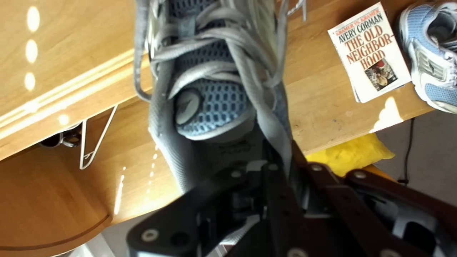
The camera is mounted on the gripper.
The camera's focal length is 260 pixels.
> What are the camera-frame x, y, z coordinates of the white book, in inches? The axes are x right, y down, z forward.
(10.7, -7.5, 21.3)
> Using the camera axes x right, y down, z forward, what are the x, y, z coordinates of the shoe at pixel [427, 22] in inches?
(14.3, -7.8, 19.0)
